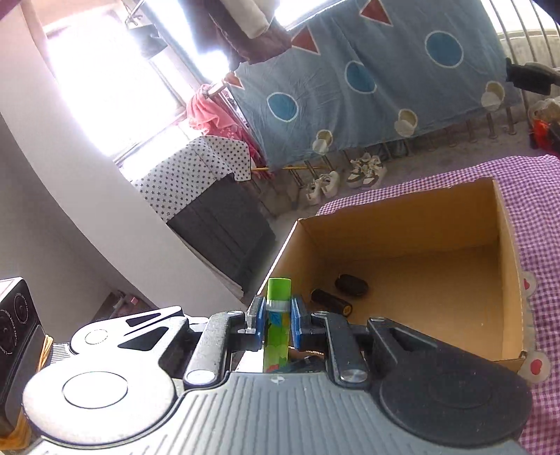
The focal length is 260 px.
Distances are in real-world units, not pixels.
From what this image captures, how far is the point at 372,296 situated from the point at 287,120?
1461mm

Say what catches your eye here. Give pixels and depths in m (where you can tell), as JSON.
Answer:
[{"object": "tube", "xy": [278, 321], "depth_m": 0.121}, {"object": "starred cloth", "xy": [196, 174], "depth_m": 1.153}, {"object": "purple checked cloth", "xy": [538, 252]}, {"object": "black cylinder", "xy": [330, 301], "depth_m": 0.374}]

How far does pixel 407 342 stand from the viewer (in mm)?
74

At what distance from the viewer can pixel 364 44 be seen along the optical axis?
100.8 centimetres

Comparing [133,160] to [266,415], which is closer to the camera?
[266,415]

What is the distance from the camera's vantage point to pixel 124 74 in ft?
4.74

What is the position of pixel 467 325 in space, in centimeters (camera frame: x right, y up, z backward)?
(21.5, -9.8, -22.8)

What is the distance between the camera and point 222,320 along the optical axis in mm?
89

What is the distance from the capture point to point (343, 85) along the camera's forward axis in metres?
1.23

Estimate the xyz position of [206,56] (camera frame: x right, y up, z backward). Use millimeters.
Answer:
(-286, 725, -825)

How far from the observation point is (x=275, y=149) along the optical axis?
1.74m

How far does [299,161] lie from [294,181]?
0.16m

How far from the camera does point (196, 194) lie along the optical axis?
3.758ft

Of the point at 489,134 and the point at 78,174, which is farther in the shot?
the point at 489,134

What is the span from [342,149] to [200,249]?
40.91 inches

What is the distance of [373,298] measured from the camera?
0.34 metres

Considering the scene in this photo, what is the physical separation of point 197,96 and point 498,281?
1.99 meters

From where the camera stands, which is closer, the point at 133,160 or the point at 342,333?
the point at 342,333
